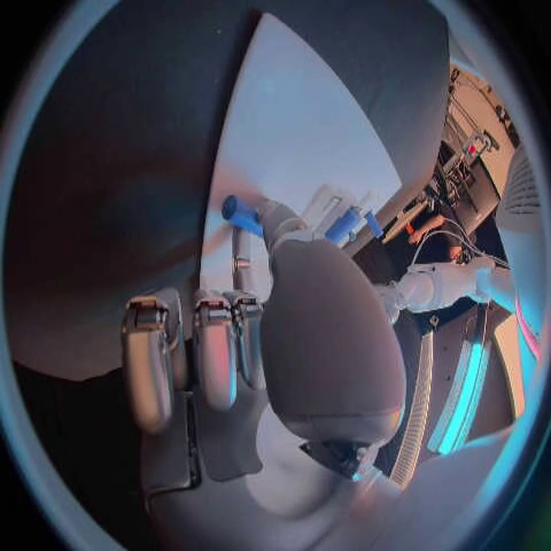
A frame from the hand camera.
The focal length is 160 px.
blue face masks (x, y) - not in this picture
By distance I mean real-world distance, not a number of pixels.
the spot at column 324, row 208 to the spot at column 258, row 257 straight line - 92 mm
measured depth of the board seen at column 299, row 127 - 82 mm
